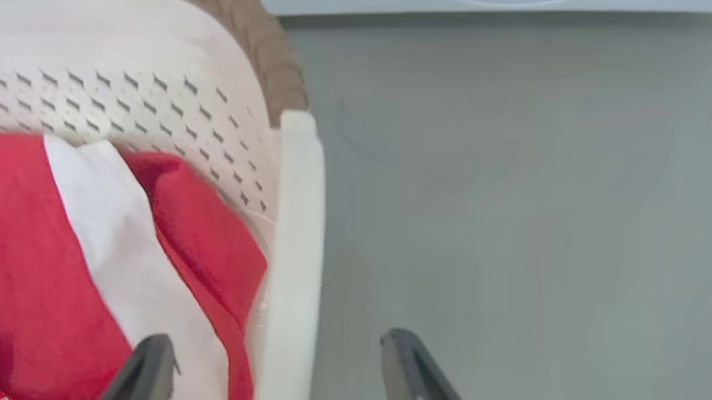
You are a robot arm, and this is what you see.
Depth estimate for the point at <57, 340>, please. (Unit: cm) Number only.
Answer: 17.9
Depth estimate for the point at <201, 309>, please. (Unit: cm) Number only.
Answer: 19.9
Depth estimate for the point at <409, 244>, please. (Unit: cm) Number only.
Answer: 27.3
